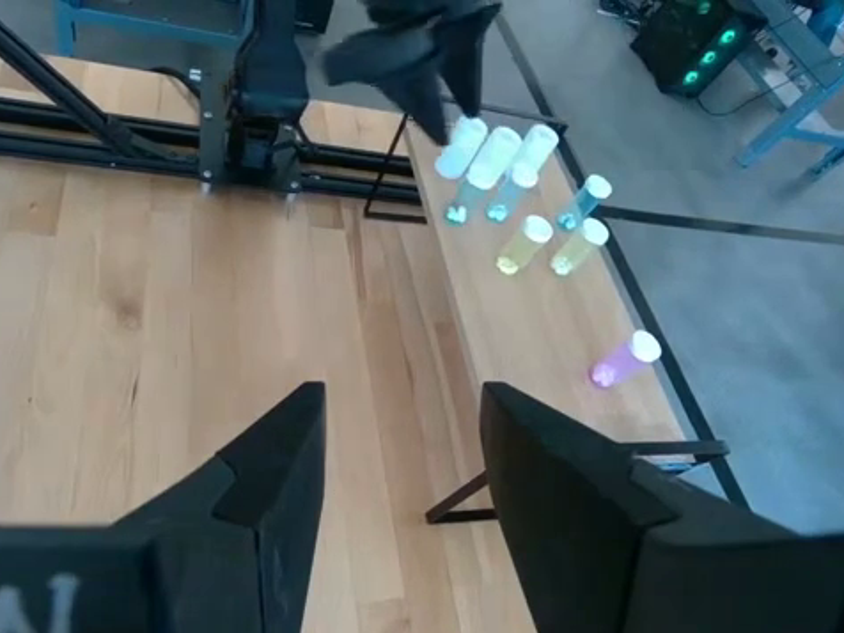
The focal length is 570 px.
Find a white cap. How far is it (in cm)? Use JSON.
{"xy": [502, 144], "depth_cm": 57.8}
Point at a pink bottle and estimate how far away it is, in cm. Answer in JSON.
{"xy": [639, 351], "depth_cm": 47.0}
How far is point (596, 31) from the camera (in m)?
3.59
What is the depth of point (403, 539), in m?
0.54
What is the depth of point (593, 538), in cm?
6.6
